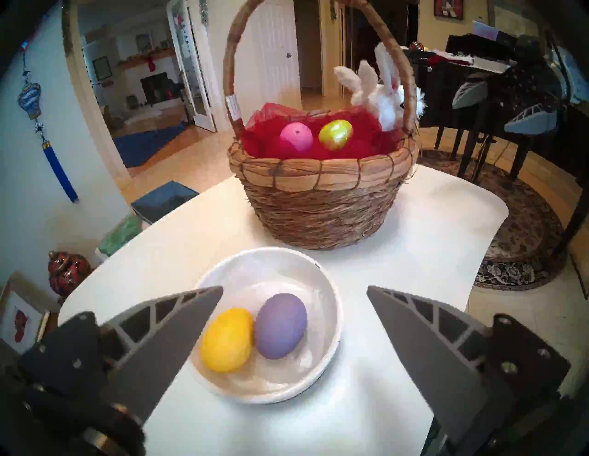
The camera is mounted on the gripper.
Judging by depth only, is the yellow egg at column 226, row 339 nearer to the viewer than the yellow-green egg at column 335, row 133?
a) No b) Yes
=> b
The white bowl at column 322, row 280 is how far from the camera?
a) 90 cm b) 21 cm c) 43 cm
=> b
Which one is farther, camera-wise: pixel column 183, row 419 or the white plush bunny at column 387, row 101?
a) pixel column 183, row 419 b) the white plush bunny at column 387, row 101
=> b
Which one's nearer, the basket at column 322, row 207 or the purple egg at column 281, row 325?
a) the purple egg b) the basket
=> a
